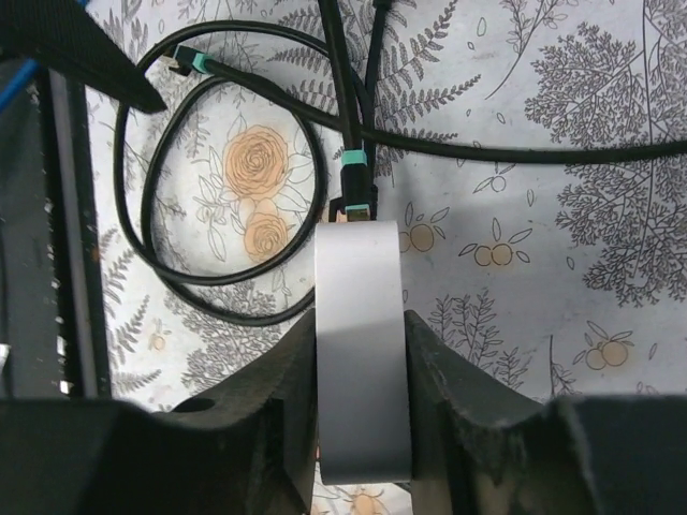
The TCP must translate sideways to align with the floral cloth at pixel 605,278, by ten centimetres right.
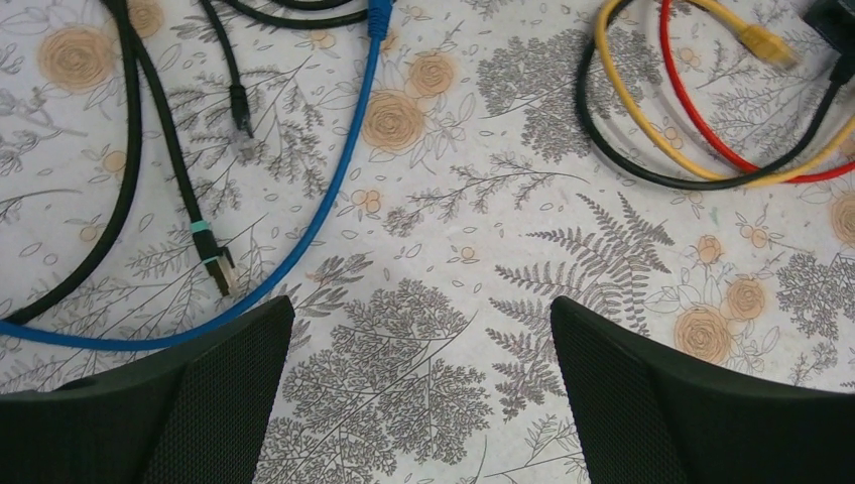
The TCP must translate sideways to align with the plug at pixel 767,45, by twenty-four centimetres right.
